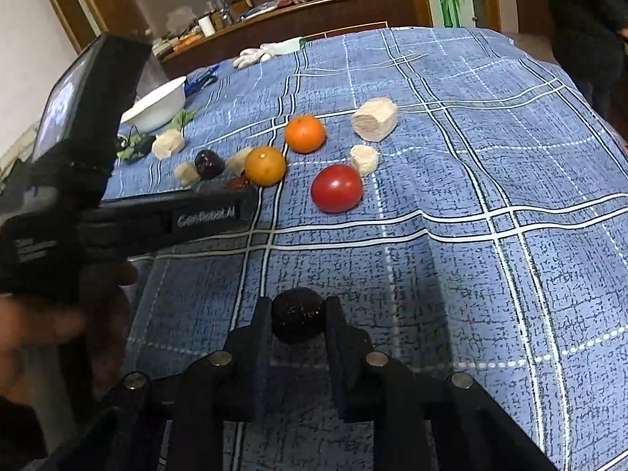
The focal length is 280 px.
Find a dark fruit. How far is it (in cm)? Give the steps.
Location: (298, 315)
Endpoints: (297, 287), (298, 343)
Apparent size = sqrt((298 - 297)^2 + (343 - 287)^2) = 56 px
Real size: about 2.4 cm
Depth = focal length * real size / apparent size = 280 * 2.4 / 56 = 12.0 cm
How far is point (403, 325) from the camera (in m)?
0.121
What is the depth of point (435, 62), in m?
0.290
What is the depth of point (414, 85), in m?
0.267
